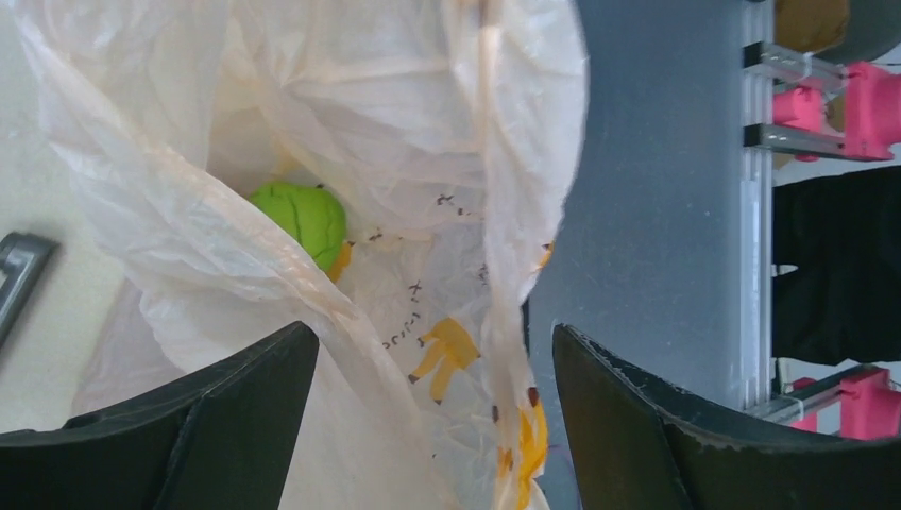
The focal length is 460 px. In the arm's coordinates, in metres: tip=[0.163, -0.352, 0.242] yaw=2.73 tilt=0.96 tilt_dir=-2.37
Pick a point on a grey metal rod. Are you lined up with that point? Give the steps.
Grey metal rod: pixel (27, 250)
Where the gripper would land, going straight down: (301, 293)
Offset right in the image ≈ -0.153 m
Offset up in the image ≈ 0.028 m
Image right, in the arm's axes = (cos(yaw), sin(yaw)) = (cos(2.73), sin(2.73)) = (-0.916, 0.400)
Image up, in the arm's axes = (-sin(yaw), cos(yaw)) = (-0.400, -0.916)
Move = offset right · image right + offset up · image up = -0.153 · (-0.916, 0.400) + 0.028 · (-0.400, -0.916) = (0.129, -0.087) m
Target = tip + move = (0.163, -0.352) + (0.129, -0.087) = (0.292, -0.439) m
Length of the move = √(0.129² + (-0.087)²) = 0.156 m
Lined up (within 0.02 m)? 0.156 ≥ 0.02, so no
